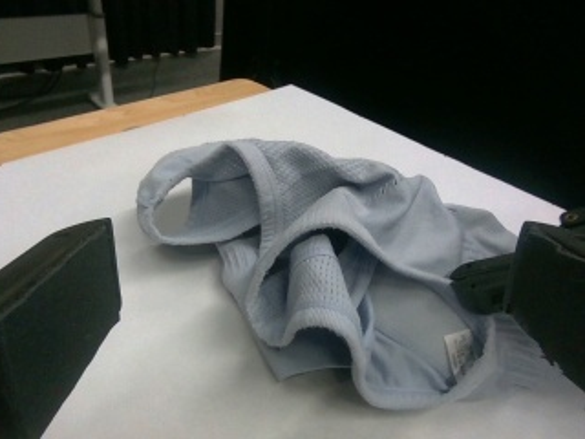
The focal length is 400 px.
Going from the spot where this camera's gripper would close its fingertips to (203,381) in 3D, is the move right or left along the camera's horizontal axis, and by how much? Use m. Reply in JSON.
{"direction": "left", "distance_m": 0.054}

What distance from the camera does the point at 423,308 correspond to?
0.233 meters

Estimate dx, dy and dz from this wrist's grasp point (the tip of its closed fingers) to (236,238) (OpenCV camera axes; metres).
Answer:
(-0.044, 0.006, 0.168)

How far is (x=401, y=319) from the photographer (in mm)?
235

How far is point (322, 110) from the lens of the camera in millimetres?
540

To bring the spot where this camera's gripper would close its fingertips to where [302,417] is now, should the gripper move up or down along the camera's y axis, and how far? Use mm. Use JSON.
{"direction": "down", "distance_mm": 100}

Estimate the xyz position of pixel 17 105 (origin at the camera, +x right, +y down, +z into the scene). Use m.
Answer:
(-1.185, -0.493, 1.645)

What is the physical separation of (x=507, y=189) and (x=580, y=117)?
32.3 cm

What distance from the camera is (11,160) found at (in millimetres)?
378

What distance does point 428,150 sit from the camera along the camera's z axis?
0.494m

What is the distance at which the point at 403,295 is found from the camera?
23.6cm

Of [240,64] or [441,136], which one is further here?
[240,64]

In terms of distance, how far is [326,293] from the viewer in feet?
0.633

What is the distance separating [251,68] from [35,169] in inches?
50.61

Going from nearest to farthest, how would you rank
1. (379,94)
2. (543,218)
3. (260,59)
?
(543,218) < (379,94) < (260,59)

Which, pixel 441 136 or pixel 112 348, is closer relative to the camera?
pixel 112 348

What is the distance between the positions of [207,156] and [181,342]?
120 mm

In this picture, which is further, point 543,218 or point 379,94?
point 379,94

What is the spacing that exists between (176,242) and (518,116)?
69.8cm

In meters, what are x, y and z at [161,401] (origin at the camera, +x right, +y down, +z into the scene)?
(-0.070, 0.097, 0.208)

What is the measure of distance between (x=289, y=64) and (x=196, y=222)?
4.433ft

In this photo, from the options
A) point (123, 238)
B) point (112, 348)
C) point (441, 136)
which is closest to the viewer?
point (112, 348)

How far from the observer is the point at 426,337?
0.232 meters

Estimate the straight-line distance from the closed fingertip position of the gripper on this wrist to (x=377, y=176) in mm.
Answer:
147

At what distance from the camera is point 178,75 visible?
216.6cm

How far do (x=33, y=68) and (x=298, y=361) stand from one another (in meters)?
2.213

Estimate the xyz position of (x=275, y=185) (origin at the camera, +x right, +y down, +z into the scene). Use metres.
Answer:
(-0.011, -0.021, 0.248)
